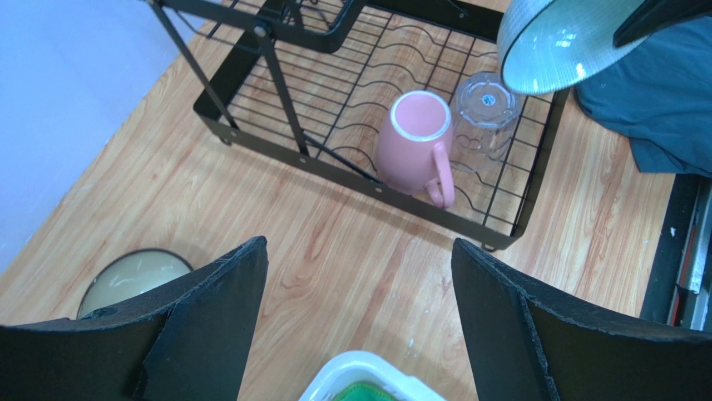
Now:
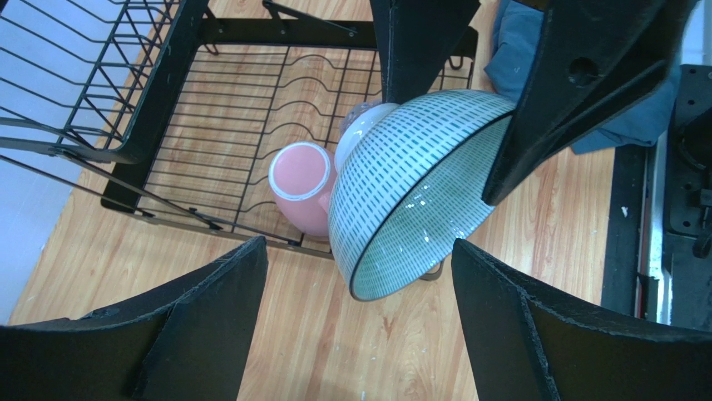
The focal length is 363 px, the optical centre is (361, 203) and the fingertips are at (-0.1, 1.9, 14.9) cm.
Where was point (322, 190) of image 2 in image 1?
[439, 138]
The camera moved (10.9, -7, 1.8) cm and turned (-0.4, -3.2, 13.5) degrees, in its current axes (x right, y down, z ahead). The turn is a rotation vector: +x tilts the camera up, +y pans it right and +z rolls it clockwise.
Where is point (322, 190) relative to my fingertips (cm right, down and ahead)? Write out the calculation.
In image 1: (439, 138)
Lens distortion: small
Without the rotation = (439, 138) rotated by (0.4, 3.2, -13.5) degrees = (442, 116)
Parallax in x = 442 - 322 = 120 px
Pixels from centre = 442 - 361 = 81 px
Depth = (focal length * move right - pixels from centre * move ahead) / parallax = (363 * 10.9 - 81 * 1.8) / 120 = (3956.7 - 145.8) / 120 = 3810.9 / 120 = 31.8 cm
Right of the camera = (x - centre x) * depth / focal length = (322 - 361) * 31.8 / 363 = -3.4 cm
Down from the camera = (y - centre y) * depth / focal length = (190 - 203) * 31.8 / 363 = -1.1 cm
From the fingertips = (right, down, depth) - fingertips = (-3.4, -1.1, 31.8) - (-0.1, 1.9, 14.9) = (-3.3, -3.0, 16.9) cm
Between the fingers? no
